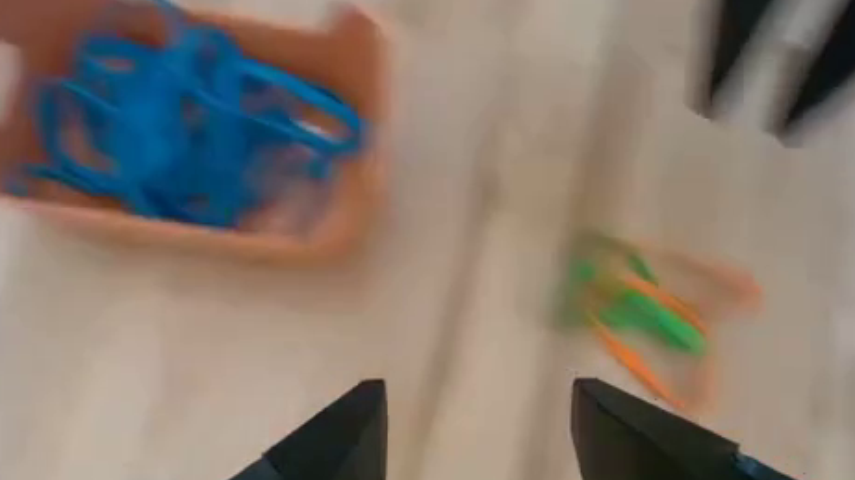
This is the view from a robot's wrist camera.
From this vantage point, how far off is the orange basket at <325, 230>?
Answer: 26.8 cm
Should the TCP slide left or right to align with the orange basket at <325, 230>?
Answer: Left
